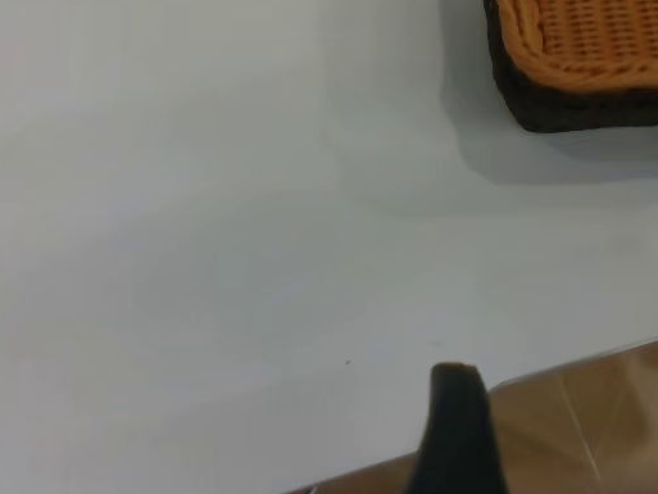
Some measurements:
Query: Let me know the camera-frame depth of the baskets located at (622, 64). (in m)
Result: 0.43
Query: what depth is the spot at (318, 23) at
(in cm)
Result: 62
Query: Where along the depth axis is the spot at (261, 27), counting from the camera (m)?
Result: 0.62
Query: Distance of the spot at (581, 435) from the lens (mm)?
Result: 1297
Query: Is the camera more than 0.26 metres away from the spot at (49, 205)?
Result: yes
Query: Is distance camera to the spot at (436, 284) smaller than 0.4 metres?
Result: no
